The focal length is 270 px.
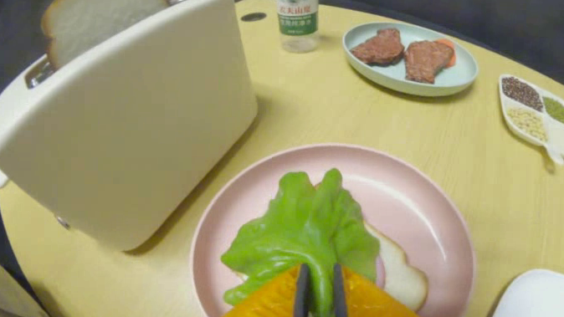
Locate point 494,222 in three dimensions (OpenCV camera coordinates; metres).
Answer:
(0.196, 0.071, 0.194)

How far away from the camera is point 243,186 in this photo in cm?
21.1

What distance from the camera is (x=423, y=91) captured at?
282mm

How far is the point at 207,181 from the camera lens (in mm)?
256

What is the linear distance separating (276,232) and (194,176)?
0.360ft

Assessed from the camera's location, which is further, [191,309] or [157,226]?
[157,226]

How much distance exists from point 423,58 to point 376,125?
154 millimetres

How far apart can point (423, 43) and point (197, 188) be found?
0.378 metres

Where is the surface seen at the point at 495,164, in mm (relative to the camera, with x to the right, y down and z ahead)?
(229, 7, 231)

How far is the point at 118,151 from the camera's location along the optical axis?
0.157 metres

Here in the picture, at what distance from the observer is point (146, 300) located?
0.185 metres

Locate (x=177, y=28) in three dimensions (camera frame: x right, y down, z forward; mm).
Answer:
(-72, -94, 149)

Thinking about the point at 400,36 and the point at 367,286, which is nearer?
the point at 367,286

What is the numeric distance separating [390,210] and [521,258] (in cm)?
15.0

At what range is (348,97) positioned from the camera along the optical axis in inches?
12.36

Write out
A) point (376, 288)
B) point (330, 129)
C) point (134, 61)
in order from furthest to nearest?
1. point (330, 129)
2. point (134, 61)
3. point (376, 288)

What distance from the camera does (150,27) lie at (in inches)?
5.22

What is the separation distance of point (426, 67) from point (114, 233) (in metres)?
0.405

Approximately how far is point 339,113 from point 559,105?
0.364m

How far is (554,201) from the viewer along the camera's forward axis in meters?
0.187

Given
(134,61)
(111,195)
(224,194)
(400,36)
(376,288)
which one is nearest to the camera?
(376,288)

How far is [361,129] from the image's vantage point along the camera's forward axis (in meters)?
0.281

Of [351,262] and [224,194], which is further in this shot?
[224,194]
